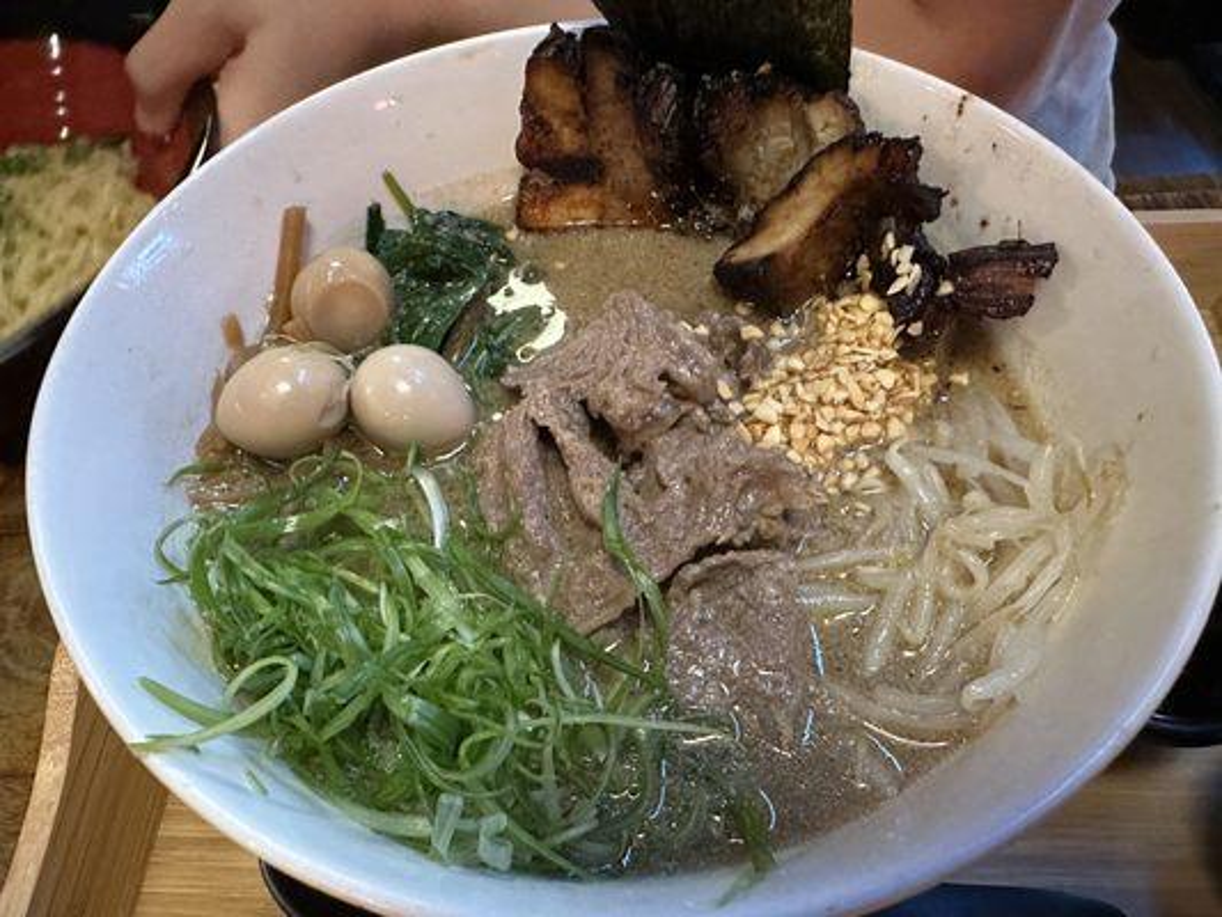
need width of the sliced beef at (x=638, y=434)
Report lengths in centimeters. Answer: Close to 5.7 cm.
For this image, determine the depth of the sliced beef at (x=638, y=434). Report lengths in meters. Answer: Approximately 0.383 m.
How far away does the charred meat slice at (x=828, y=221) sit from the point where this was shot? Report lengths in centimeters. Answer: About 39.0 cm from the camera.
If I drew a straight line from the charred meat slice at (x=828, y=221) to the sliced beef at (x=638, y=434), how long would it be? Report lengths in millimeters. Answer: 67 mm or so.
